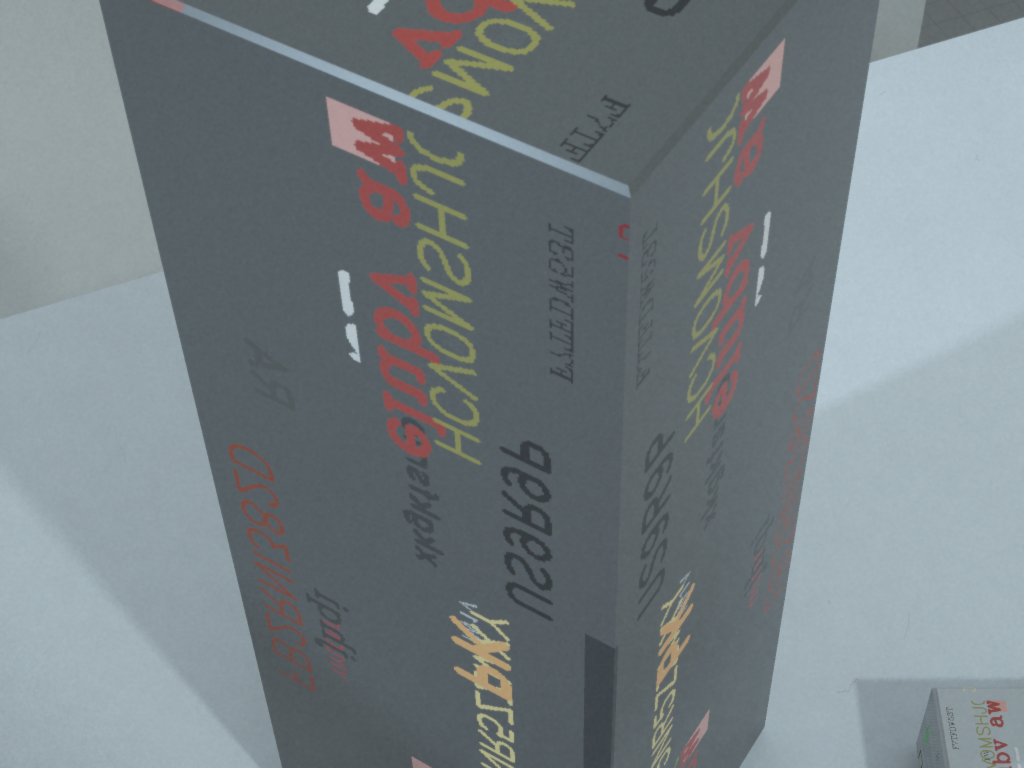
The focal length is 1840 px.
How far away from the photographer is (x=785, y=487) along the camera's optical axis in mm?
318

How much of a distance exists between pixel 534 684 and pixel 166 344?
0.213 m

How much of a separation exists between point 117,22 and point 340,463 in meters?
0.076

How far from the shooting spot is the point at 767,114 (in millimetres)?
226

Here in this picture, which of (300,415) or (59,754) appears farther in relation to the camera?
(59,754)

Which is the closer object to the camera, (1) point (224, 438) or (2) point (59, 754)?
(1) point (224, 438)

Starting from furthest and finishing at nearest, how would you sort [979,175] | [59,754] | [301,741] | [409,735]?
[979,175] → [59,754] → [301,741] → [409,735]

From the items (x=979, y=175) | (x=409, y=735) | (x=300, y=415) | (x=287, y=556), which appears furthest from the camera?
(x=979, y=175)

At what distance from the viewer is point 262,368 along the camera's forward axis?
267mm

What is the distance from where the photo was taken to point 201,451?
0.447m

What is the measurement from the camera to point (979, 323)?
1.538ft

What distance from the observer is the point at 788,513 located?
32.8 cm

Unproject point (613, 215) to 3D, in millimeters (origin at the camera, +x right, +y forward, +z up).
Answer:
(11, 201, 18)

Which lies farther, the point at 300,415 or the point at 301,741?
the point at 301,741

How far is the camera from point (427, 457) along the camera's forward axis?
25.8 cm

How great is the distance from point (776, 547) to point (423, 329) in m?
0.117

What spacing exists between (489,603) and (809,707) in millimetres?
143

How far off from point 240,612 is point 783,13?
24.0cm

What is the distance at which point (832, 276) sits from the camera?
11.29 inches

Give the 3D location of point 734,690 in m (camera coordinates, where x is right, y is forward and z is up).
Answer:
(0.042, 0.350, -0.058)

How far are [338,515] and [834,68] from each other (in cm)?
10.2

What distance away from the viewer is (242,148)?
23.2cm

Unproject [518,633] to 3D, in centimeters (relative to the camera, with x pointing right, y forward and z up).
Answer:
(0.1, 27.8, -3.8)
